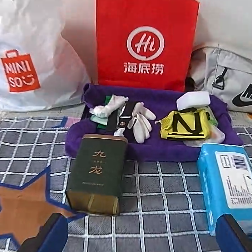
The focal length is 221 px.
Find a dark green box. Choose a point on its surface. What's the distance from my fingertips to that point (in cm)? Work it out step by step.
Where the fingertips would meet: pixel (141, 215), depth ~ 13.1 cm
Dark green box: pixel (97, 177), depth ~ 31.0 cm
Forward = object depth - fingertip depth = 31.0 - 13.1 = 17.9 cm
Right of the fingertips ~ -6.3 cm
Down from the fingertips ~ -0.6 cm
Distance = sqrt(forward**2 + right**2 + down**2) = sqrt(17.9**2 + (-6.3)**2 + (-0.6)**2) = 19.0 cm
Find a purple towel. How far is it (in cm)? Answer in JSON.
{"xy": [167, 151], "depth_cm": 40.1}
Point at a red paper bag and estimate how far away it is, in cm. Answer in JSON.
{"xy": [146, 41], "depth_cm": 44.8}
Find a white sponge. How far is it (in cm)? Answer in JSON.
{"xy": [194, 98], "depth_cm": 43.1}
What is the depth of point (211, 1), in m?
0.473
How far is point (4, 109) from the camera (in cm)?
48.1
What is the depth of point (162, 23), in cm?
41.8
